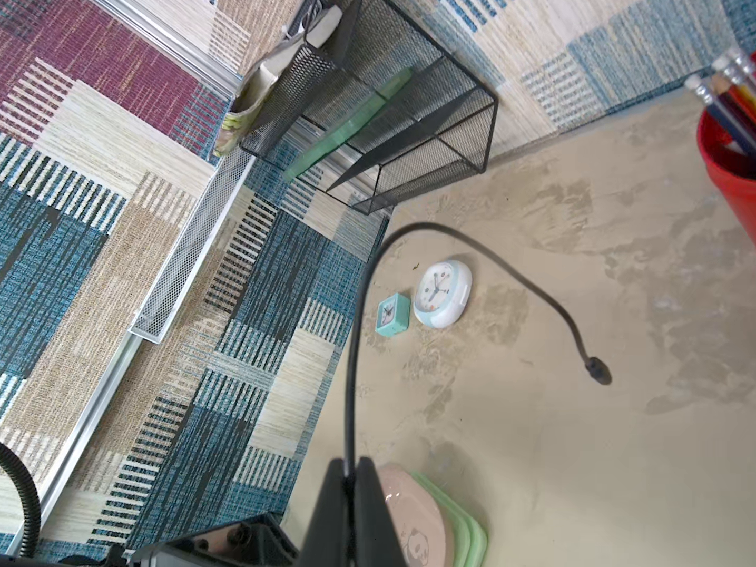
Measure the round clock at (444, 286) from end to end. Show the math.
Actual size: about 10.5 cm
Opposite edges: (428, 325), (457, 260)
Size in pixels = sqrt((457 - 428)^2 + (325 - 260)^2) = 71 px
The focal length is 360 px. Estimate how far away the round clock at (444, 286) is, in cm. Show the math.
Distance = focal length * actual size / size in pixels = 360 * 10.5 / 71 = 53.2 cm
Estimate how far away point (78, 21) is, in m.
0.64
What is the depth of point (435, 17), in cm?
48.1
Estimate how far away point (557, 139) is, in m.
0.54
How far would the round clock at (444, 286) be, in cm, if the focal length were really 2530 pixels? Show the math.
Distance = focal length * actual size / size in pixels = 2530 * 10.5 / 71 = 374.2 cm
